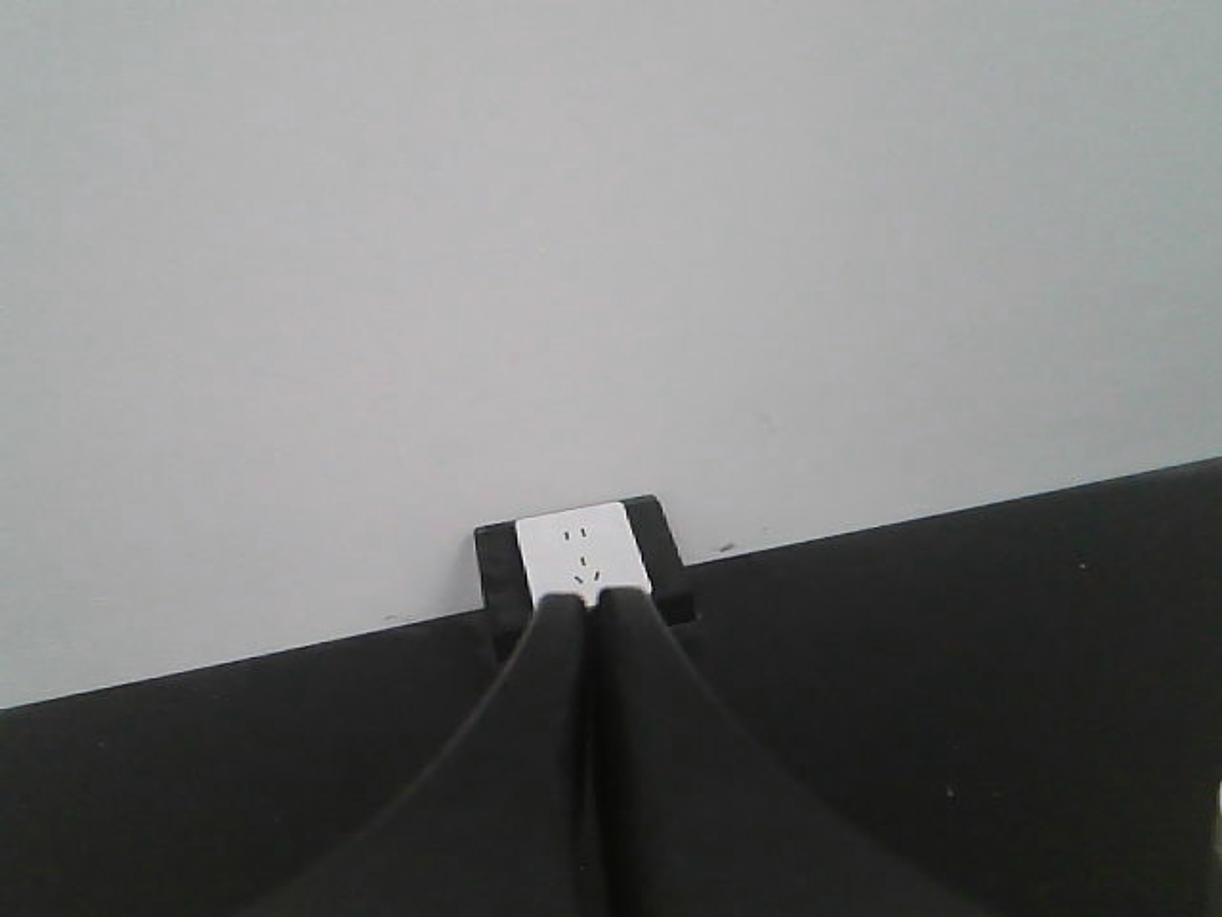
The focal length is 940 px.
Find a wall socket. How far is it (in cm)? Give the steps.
Pixel: (577, 554)
Opposite edges: (524, 568), (639, 546)
Apparent span = sqrt((639 - 524)^2 + (568 - 546)^2) = 117 px
Physical span ≈ 8.7 cm
Distance = focal length * physical span / apparent span = 940 * 8.7 / 117 = 69.9 cm
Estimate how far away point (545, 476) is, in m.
0.73
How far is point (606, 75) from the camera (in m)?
0.65
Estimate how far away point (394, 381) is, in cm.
68.6
